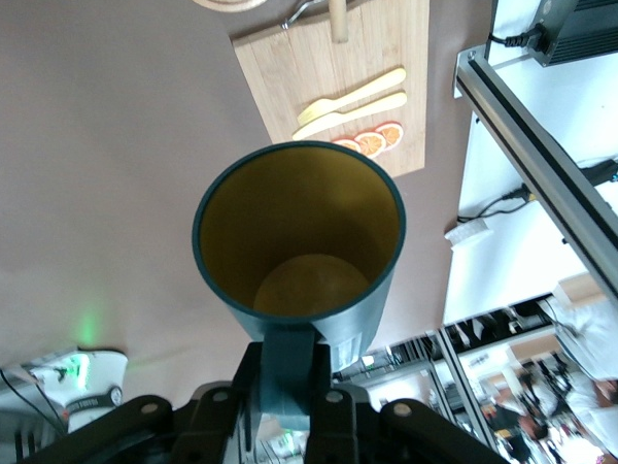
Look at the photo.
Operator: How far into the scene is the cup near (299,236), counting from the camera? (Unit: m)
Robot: 0.229
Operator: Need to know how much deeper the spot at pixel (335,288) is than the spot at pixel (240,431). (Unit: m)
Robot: 0.123
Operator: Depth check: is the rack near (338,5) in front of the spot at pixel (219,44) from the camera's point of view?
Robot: Yes.
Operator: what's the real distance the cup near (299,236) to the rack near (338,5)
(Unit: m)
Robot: 0.129
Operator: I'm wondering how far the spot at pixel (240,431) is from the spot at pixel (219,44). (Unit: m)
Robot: 0.462
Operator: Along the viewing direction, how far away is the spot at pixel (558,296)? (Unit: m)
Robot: 1.585
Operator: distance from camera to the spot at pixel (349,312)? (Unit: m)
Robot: 0.144
